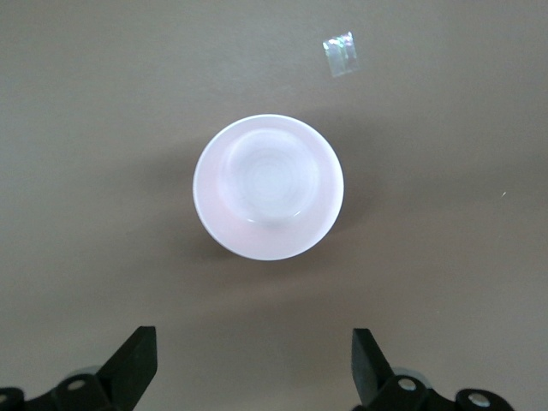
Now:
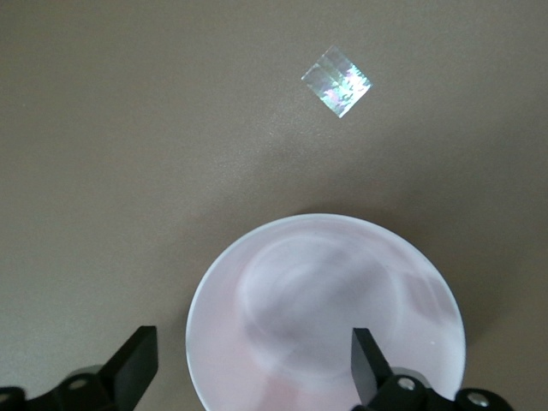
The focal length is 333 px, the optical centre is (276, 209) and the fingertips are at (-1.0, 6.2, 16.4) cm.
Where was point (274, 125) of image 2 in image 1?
[294, 60]
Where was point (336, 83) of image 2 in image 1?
[340, 56]
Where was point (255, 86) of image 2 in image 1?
[295, 29]
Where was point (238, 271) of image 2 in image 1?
[233, 138]
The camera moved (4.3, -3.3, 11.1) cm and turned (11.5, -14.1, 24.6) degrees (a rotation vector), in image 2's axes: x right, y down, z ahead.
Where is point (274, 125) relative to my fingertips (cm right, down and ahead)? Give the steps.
Same point in image 1: (294, 60)
Lens distortion: small
Without the rotation = (294, 60) rotated by (-11.5, 14.1, -24.6) degrees = (324, 119)
Shift in x = 324 - 274 = 50 px
Pixels from centre = 324 - 276 = 48 px
Depth = (focal length · move right - pixels from centre · move ahead) / shift = (333 · 4.3 - 48 · 11.1) / 50 = (1431.9 - 532.8) / 50 = 899.1 / 50 = 18.0 cm
Right of the camera = (x - centre x) · depth / focal length = (274 - 276) · 18.0 / 333 = -0.1 cm
Down from the camera = (y - centre y) · depth / focal length = (125 - 209) · 18.0 / 333 = -4.5 cm
From the fingertips = (right, down, depth) - fingertips = (-0.1, -4.5, 18.0) - (-1.0, 6.2, 16.4) = (0.9, -10.7, 1.6) cm
Would closing now pinch that exact spot? no
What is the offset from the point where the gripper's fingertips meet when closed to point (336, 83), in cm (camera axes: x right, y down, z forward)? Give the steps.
Same point in image 1: (340, 56)
Lens distortion: small
Without the rotation = (340, 56) rotated by (-11.5, 14.1, -24.6) degrees = (363, 94)
Shift in x = 363 - 336 = 27 px
Pixels from centre = 363 - 276 = 87 px
Depth = (focal length · move right - pixels from centre · move ahead) / shift = (333 · 4.3 - 87 · 11.1) / 27 = (1431.9 - 965.7) / 27 = 466.2 / 27 = 17.3 cm
Right of the camera = (x - centre x) · depth / focal length = (336 - 276) · 17.3 / 333 = 3.1 cm
Down from the camera = (y - centre y) · depth / focal length = (83 - 209) · 17.3 / 333 = -6.5 cm
From the fingertips = (right, down, depth) - fingertips = (3.1, -6.5, 17.3) - (-1.0, 6.2, 16.4) = (4.1, -12.7, 0.9) cm
Would closing now pinch that exact spot? no
